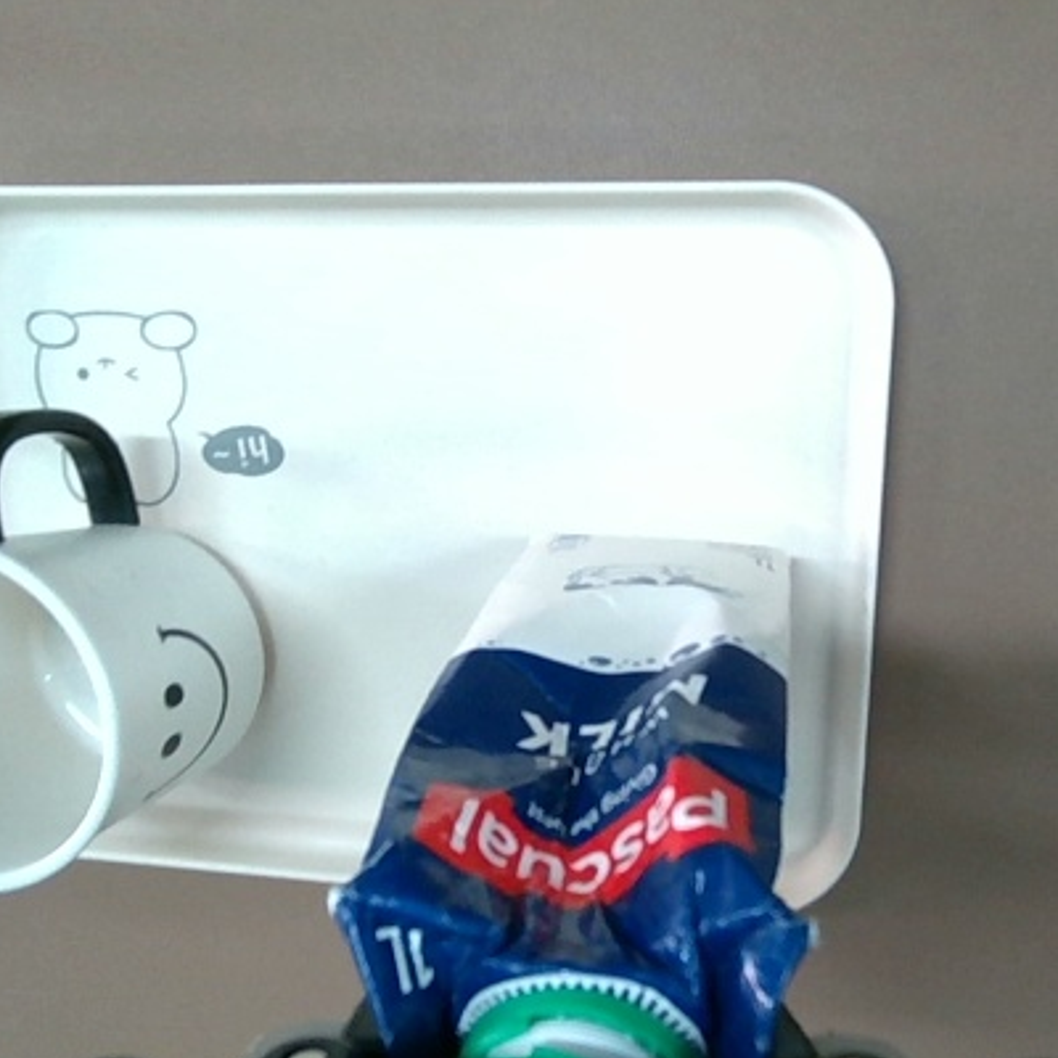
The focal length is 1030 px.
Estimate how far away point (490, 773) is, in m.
0.136
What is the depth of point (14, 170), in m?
0.324
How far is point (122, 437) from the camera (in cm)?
33.2
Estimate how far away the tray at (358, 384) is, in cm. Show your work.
Real span ≈ 19.2 cm
Opposite edges: (382, 792), (409, 189)
Apparent span = √((409 − 382)² + (792 − 189)²) = 604 px
Depth = focal length × real span / apparent span = 1030 × 19.2 / 604 = 32.7 cm
